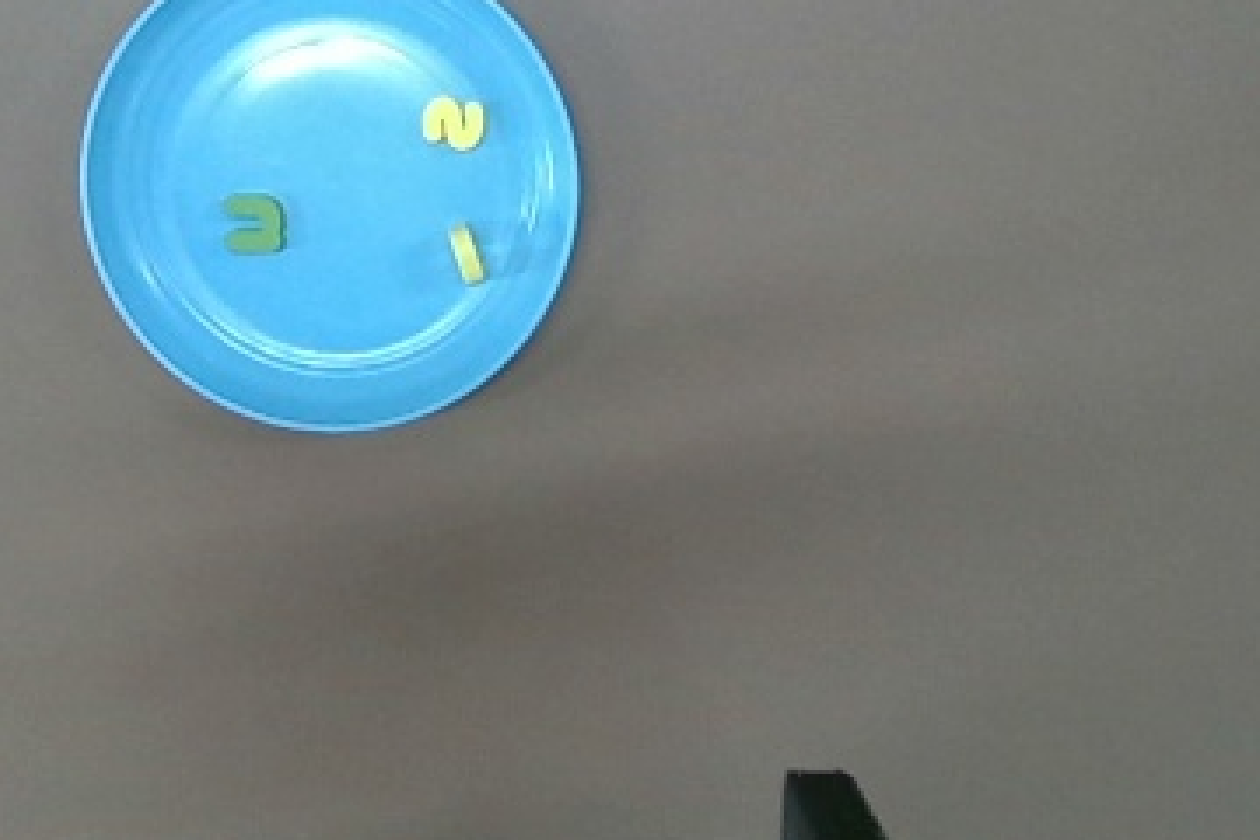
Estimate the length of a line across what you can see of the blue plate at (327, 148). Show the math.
Real span ≈ 19.7 cm
Edge pixels: (82, 182), (579, 182)
Apparent span = 579 - 82 = 497 px
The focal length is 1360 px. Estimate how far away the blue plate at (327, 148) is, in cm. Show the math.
Distance = focal length · real span / apparent span = 1360 · 19.7 / 497 = 53.9 cm
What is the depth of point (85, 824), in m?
0.61
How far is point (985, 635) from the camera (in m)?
0.58
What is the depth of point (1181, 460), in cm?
57.1
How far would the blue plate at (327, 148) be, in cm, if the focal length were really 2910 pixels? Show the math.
Distance = focal length · real span / apparent span = 2910 · 19.7 / 497 = 115.3 cm
